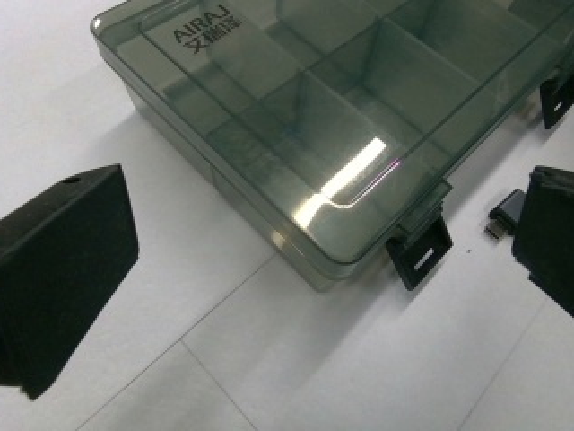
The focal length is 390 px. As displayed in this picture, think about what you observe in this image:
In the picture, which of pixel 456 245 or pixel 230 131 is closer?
pixel 230 131

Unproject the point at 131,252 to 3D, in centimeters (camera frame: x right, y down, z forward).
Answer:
(-3.5, 0.8, 8.9)

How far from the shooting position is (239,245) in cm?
16.3

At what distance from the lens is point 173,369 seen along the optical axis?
0.141m

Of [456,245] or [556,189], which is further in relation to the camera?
[456,245]

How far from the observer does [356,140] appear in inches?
5.41

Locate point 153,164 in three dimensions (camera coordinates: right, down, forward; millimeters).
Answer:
(-60, -23, 177)

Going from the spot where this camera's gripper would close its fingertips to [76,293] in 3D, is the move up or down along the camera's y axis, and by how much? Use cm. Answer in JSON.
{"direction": "down", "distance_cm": 1.9}

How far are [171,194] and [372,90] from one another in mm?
112

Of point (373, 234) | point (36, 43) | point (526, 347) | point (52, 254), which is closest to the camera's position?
point (52, 254)

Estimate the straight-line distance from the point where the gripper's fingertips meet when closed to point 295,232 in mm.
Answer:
18

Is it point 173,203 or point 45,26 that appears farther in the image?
point 45,26

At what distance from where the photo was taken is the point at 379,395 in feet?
0.461

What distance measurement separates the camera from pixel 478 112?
144 millimetres

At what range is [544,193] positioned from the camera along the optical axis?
0.078m

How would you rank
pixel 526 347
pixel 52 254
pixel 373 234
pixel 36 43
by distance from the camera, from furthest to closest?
pixel 36 43 → pixel 526 347 → pixel 373 234 → pixel 52 254

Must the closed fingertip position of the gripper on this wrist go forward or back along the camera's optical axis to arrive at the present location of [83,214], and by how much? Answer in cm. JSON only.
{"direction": "back", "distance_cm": 3.4}

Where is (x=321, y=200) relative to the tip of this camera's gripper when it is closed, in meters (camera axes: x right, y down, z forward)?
(0.004, 0.000, 0.017)

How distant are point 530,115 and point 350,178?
0.138 meters

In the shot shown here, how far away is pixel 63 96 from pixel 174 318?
124 millimetres

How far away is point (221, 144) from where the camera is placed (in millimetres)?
132

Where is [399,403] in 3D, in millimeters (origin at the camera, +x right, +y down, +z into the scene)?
(41, 68, 140)

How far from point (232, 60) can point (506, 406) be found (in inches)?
6.58

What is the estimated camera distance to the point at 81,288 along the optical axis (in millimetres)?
73

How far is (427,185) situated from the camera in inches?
5.13

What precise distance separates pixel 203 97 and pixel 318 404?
117 millimetres

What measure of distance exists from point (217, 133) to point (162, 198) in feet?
0.168
